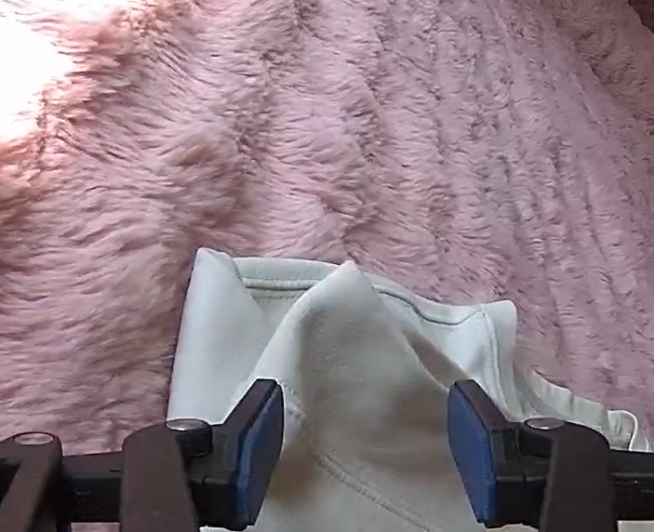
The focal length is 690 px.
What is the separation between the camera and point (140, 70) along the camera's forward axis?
0.26 meters

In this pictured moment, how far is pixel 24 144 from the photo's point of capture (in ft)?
0.65

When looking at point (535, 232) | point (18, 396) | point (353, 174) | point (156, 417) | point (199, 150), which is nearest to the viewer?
point (18, 396)

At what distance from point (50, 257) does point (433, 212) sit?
0.852 ft

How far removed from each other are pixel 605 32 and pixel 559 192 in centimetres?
93.1

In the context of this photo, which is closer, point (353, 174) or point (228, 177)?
point (228, 177)

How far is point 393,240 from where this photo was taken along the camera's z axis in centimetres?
35.5

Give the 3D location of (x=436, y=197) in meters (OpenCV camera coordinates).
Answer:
(0.067, -0.041, 0.418)

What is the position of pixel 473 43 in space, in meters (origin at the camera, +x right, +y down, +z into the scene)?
(0.157, -0.240, 0.712)

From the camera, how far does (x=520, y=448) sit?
0.11m

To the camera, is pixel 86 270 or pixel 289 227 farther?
pixel 289 227

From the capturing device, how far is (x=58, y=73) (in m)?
0.22

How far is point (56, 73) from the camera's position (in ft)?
0.73

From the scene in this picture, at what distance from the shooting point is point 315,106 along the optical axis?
0.36 meters

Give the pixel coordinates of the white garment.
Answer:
(370, 354)

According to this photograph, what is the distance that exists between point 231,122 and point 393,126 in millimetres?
159

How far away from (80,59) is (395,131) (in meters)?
0.23

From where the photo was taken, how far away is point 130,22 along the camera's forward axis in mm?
266
